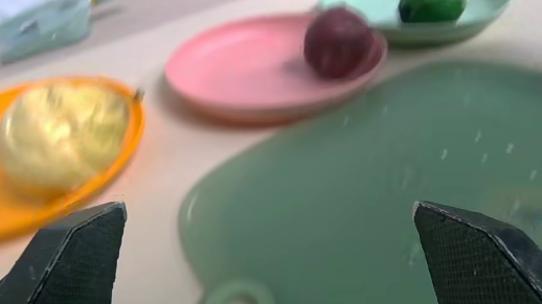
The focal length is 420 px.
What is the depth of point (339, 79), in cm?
35.2
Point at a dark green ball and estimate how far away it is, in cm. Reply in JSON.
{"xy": [430, 5], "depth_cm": 37.2}
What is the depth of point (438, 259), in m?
0.090
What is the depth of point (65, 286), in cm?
6.9
